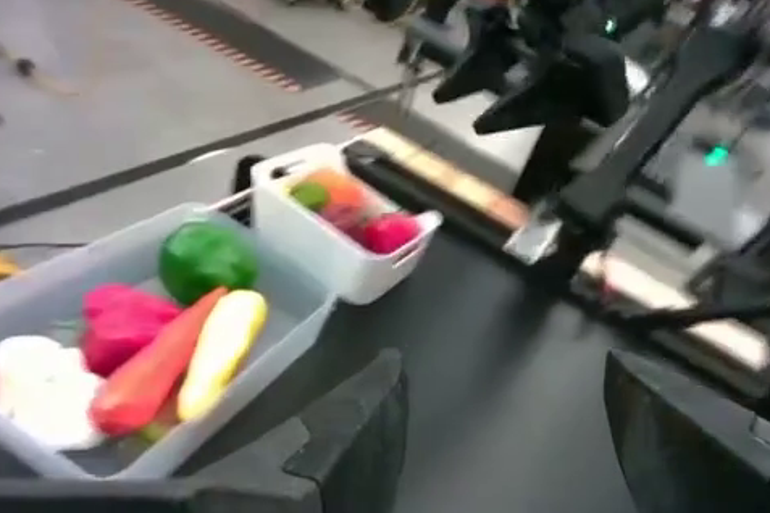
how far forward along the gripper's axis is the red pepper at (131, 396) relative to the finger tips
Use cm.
Around 21.8 centimeters to go.

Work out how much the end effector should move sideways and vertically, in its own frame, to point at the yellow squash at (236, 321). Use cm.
Go 19.9 centimeters to the left and 12.5 centimeters down.

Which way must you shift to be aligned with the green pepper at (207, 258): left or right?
Left, I think.

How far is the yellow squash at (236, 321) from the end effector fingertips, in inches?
Estimated at 15.0 inches.

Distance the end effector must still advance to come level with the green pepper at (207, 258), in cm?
The green pepper at (207, 258): 36.0 centimeters.

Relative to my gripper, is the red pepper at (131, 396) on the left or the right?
That's left.

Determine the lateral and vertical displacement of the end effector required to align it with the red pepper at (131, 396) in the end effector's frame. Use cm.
To line the gripper up with the red pepper at (131, 396) in its own frame, it should move 24.3 centimeters to the left and 14.5 centimeters down.

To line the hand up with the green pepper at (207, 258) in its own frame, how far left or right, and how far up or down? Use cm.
The alignment correction needed for the green pepper at (207, 258) in the end effector's frame is 24.5 centimeters to the left and 8.9 centimeters down.

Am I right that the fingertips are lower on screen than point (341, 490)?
No.

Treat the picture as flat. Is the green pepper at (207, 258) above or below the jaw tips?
In the picture, the green pepper at (207, 258) is above the jaw tips.

